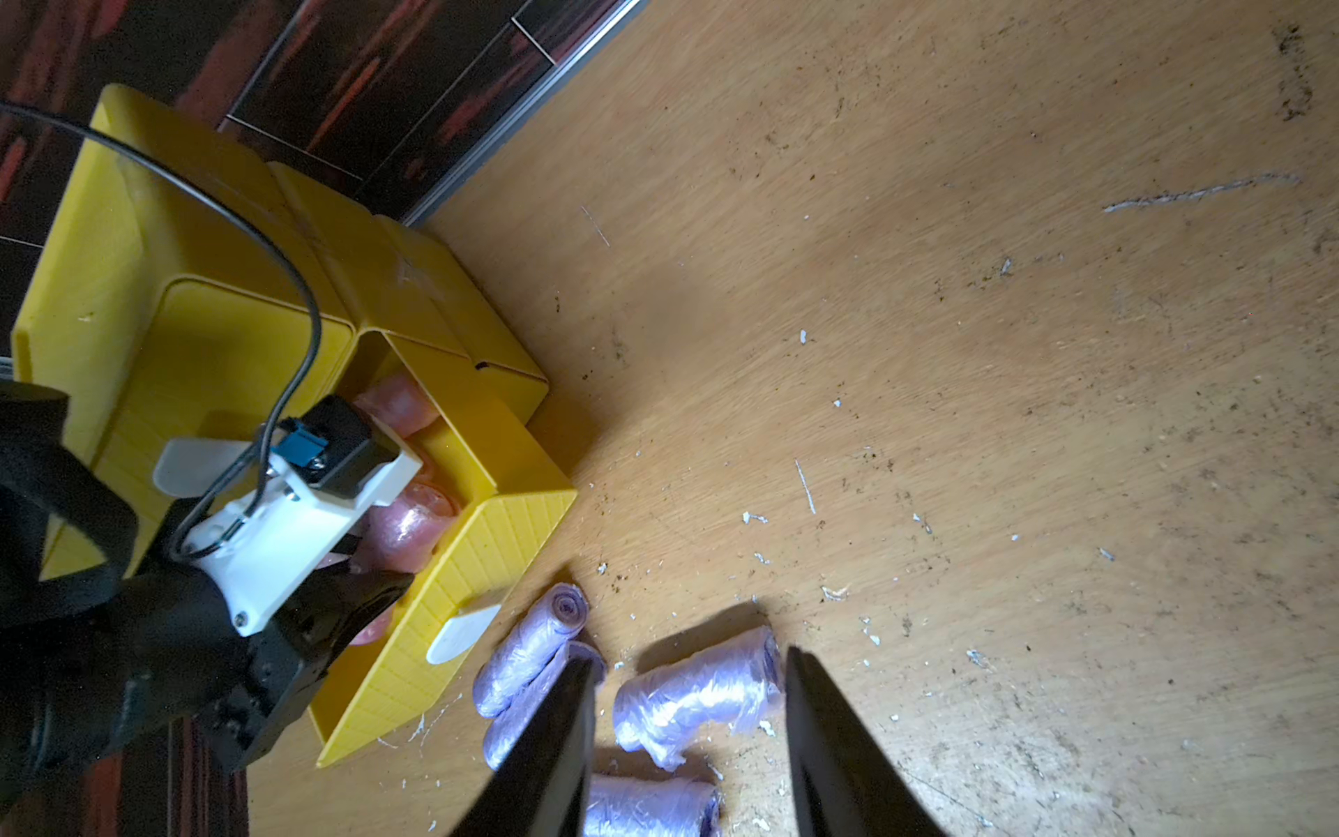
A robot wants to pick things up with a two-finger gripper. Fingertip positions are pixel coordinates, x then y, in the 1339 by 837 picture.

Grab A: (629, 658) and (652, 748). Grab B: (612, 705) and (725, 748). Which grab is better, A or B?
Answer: B

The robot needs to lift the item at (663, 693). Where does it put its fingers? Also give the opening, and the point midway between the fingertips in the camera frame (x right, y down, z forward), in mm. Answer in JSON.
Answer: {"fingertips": [[685, 634], [722, 740]], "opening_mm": 59, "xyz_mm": [15, 156, 289]}

